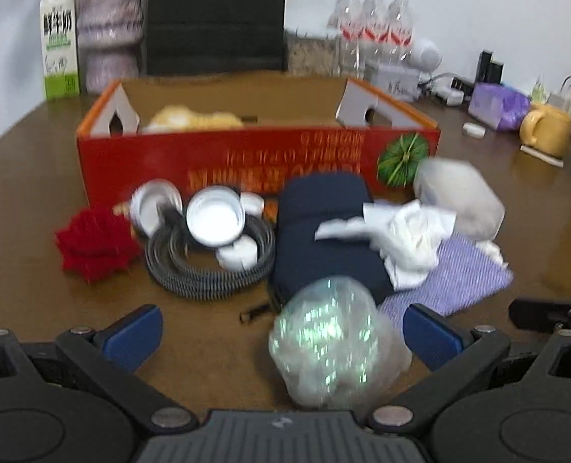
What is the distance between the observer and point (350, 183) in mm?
294

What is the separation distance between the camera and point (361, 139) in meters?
0.316

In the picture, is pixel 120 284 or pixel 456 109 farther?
pixel 456 109

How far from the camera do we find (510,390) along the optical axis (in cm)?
6.2

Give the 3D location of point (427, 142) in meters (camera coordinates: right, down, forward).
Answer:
(0.136, -0.084, 0.337)

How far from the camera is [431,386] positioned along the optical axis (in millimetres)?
70

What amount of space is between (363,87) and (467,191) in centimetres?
24.0

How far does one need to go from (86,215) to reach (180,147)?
0.293ft

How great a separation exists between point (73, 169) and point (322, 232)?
0.976 ft

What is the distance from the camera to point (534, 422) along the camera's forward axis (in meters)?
0.051

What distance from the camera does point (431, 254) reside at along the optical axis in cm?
22.0

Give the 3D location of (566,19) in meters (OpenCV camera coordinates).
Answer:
(0.874, -0.639, 0.785)

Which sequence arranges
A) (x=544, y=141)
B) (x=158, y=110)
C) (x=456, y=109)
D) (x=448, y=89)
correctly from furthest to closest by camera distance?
(x=448, y=89), (x=456, y=109), (x=544, y=141), (x=158, y=110)

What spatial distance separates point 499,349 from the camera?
8.2 cm

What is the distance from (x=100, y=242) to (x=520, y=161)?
1.841 ft

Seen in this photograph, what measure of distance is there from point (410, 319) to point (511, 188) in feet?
1.226

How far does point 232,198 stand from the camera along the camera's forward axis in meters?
0.270

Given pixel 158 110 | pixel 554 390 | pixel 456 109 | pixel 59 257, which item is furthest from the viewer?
pixel 456 109

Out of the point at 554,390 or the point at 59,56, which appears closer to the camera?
the point at 554,390

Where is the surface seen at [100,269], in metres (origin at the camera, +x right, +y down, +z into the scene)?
(-0.120, 0.026, 0.225)

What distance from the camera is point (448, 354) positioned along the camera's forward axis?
0.341 feet

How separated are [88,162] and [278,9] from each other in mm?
505
